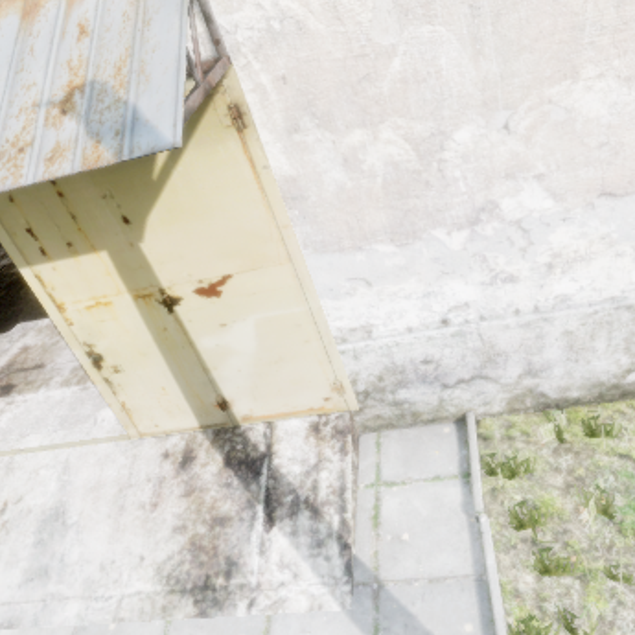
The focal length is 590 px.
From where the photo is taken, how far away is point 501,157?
469cm

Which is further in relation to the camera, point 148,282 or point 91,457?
point 91,457

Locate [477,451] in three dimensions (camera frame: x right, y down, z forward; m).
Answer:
(1.64, 1.33, 6.26)

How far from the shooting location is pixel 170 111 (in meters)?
3.23

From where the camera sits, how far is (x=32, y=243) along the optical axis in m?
5.71

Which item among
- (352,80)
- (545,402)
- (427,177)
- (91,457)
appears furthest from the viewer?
(91,457)

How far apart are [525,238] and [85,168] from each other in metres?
3.69

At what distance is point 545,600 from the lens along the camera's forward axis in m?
5.17

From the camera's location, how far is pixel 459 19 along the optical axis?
403cm

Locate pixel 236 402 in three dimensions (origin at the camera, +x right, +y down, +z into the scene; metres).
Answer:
(-0.91, 0.91, 6.88)

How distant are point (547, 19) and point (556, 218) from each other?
169cm

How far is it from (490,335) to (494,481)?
1434mm

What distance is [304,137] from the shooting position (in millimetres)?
4740

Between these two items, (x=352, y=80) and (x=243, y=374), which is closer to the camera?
(x=352, y=80)

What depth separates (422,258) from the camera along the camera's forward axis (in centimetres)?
541

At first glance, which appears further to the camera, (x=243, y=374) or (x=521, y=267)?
(x=243, y=374)

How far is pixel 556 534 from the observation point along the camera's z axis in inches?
218

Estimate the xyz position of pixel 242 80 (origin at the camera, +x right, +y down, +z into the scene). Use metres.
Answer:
(-0.60, -1.90, 4.47)

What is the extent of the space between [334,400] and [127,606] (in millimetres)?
2825

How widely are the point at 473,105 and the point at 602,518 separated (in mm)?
3815

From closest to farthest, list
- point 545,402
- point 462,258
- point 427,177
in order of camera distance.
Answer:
1. point 427,177
2. point 462,258
3. point 545,402

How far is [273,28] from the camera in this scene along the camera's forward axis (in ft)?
13.8

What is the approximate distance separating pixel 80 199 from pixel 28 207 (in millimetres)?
530
